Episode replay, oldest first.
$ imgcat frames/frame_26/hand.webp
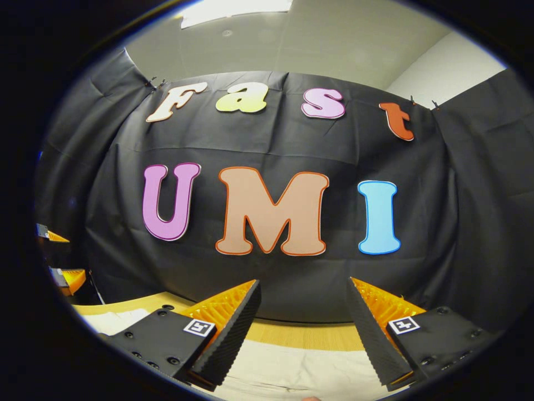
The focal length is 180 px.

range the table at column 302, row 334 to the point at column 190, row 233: 55.3 centimeters
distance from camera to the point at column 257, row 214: 56.6 centimeters
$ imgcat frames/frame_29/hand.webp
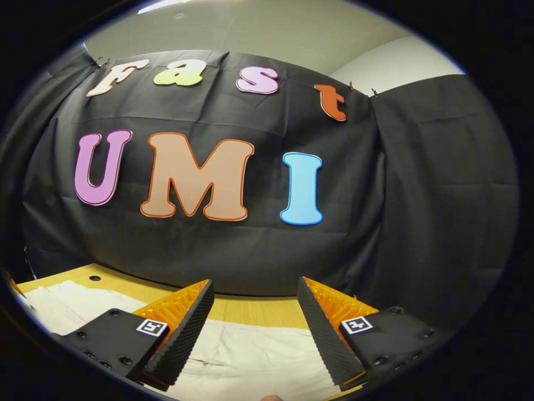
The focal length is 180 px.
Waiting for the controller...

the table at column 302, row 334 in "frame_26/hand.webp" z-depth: 45.0 centimeters
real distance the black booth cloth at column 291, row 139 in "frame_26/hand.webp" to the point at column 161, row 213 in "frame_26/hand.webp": 56.0 centimeters
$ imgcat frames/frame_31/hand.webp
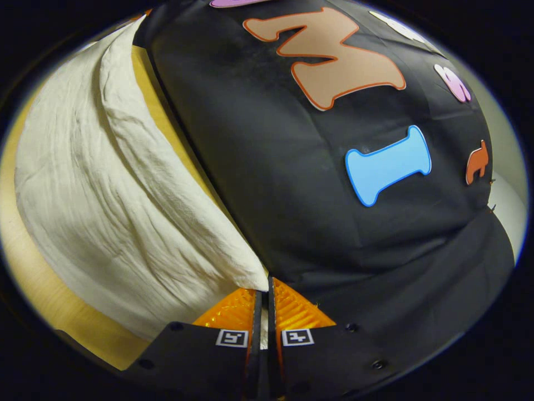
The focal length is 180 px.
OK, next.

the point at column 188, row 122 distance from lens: 40.7 centimeters
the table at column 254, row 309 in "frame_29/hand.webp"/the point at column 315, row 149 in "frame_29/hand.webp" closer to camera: the table at column 254, row 309 in "frame_29/hand.webp"
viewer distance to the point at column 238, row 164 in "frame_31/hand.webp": 42.8 centimeters
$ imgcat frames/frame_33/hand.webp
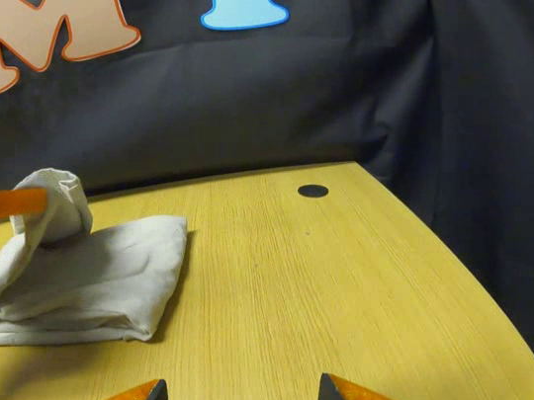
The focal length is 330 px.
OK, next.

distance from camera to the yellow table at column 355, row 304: 31.0 centimeters
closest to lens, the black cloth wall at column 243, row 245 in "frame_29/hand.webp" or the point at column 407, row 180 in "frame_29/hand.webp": the black cloth wall at column 243, row 245 in "frame_29/hand.webp"
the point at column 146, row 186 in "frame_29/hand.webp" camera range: 48.4 centimeters
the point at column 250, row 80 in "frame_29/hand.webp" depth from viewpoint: 62.7 centimeters
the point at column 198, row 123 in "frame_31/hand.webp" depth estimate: 39.8 centimeters
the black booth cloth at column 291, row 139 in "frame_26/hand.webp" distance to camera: 62.1 centimeters
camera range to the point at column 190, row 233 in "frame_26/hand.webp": 55.5 centimeters
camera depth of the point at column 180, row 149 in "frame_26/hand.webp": 61.3 centimeters
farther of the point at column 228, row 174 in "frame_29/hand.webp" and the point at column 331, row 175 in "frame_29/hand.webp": the point at column 331, row 175 in "frame_29/hand.webp"
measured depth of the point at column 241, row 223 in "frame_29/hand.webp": 59.0 centimeters
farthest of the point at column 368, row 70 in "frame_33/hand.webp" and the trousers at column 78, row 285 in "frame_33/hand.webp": the point at column 368, row 70 in "frame_33/hand.webp"
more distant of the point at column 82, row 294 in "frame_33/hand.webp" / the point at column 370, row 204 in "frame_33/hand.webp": the point at column 370, row 204 in "frame_33/hand.webp"
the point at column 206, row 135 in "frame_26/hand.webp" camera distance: 63.1 centimeters
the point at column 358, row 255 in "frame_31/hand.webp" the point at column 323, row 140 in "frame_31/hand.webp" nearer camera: the point at column 323, row 140 in "frame_31/hand.webp"
